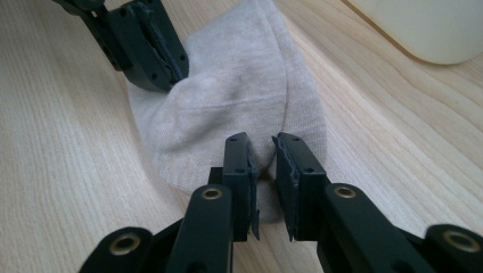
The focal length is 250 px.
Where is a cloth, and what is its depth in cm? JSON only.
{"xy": [247, 92], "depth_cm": 9.7}
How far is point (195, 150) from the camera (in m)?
0.096
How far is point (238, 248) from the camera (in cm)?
10.6
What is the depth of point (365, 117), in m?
0.134
